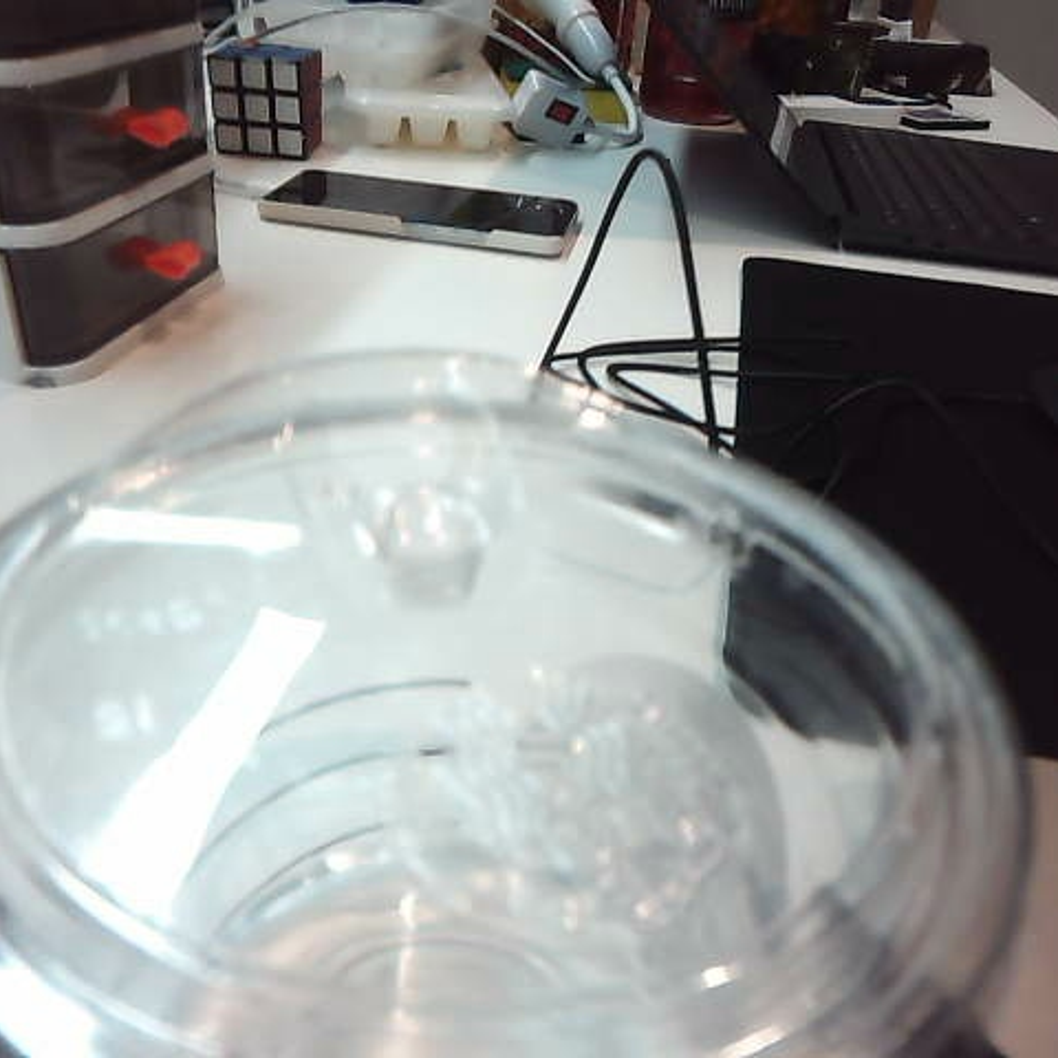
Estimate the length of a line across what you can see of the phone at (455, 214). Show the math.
Real span ≈ 16.6 cm
Edges: (269, 191), (575, 230)
Apparent span = √((575 − 269)² + (230 − 191)²) = 308 px
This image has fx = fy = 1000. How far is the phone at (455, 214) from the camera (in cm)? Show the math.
Distance from the camera = focal length × real span / apparent span = 1000 × 16.6 / 308 = 53.9 cm
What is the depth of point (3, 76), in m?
0.299
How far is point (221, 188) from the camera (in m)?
0.570
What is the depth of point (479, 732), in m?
0.236
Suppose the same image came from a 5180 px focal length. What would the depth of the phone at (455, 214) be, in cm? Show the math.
Distance from the camera = focal length × real span / apparent span = 5180 × 16.6 / 308 = 279.2 cm
